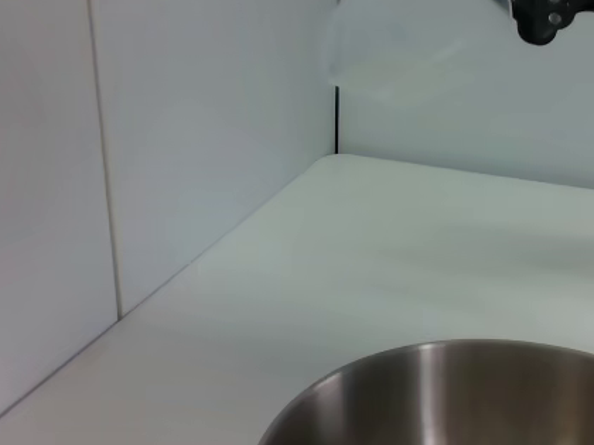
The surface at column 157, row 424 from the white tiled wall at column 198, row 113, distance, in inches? ~10 in
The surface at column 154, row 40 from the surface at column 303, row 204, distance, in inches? ~10 in
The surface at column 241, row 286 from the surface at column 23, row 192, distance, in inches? ~8 in
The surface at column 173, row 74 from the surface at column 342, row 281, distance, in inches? ~8 in
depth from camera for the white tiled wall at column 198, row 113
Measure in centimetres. ~66 cm
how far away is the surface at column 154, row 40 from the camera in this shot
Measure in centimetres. ~59 cm
